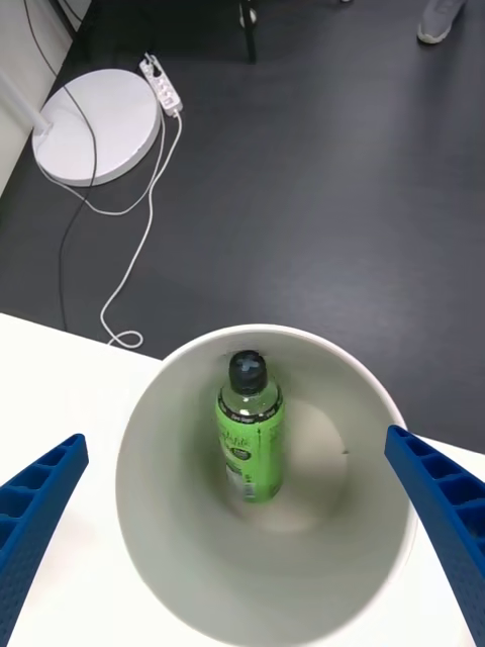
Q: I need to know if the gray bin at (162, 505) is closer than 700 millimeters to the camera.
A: Yes
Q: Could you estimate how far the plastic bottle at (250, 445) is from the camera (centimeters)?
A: Estimated at 32.3 centimeters.
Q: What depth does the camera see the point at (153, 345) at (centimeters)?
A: Somewhere near 131.1 centimeters.
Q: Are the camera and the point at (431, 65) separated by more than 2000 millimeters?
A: No
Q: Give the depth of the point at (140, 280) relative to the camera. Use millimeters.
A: I'd estimate 1392 millimeters.
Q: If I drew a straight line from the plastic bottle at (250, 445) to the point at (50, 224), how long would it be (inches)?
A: About 59.8 inches.
